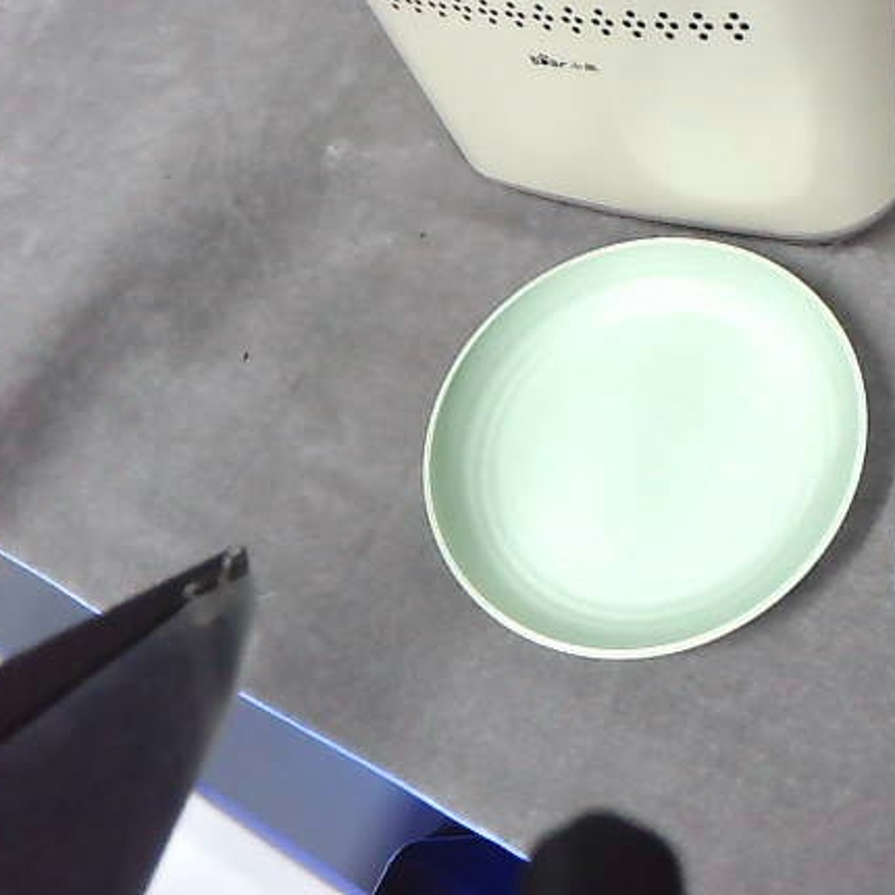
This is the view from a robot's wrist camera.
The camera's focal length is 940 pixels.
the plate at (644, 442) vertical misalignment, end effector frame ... down: 102 mm
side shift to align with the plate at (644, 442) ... right: 27 mm
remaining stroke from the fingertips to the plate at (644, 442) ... 272 mm
